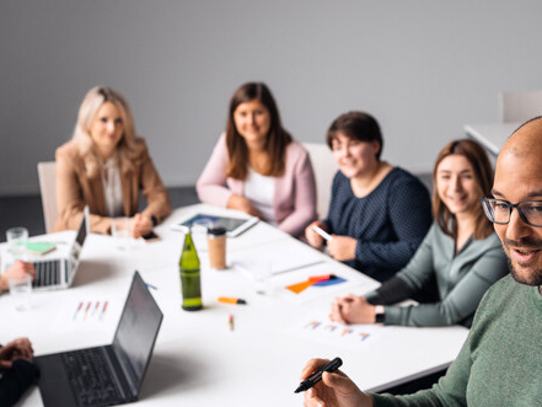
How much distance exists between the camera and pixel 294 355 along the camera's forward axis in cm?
249

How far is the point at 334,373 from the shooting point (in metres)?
1.54

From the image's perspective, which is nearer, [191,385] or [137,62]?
[191,385]

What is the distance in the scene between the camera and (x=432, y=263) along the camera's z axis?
3.01 metres

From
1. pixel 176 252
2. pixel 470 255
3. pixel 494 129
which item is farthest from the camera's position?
pixel 494 129

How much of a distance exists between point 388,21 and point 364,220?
397 centimetres

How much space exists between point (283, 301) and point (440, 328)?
599mm

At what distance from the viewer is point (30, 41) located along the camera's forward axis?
6638 mm

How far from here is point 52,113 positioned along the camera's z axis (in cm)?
682

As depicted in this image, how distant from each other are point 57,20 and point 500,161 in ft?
19.3

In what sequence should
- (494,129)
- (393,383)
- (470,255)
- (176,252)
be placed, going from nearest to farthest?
(393,383)
(470,255)
(176,252)
(494,129)

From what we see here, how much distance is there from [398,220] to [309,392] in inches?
75.4

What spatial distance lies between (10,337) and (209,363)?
743 millimetres

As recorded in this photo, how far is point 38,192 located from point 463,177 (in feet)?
16.5

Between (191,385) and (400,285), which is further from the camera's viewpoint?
(400,285)

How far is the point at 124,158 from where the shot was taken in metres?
4.04

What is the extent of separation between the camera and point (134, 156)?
13.4 feet

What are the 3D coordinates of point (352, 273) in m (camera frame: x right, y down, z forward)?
(0.33, 0.28, 3.16)

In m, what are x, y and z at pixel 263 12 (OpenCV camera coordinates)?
(-0.06, -1.66, 6.87)

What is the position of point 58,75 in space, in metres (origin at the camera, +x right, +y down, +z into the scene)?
(-1.79, -1.08, 6.75)

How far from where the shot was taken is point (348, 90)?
717 centimetres

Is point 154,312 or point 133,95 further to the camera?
point 133,95

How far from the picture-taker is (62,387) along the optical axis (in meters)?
2.35
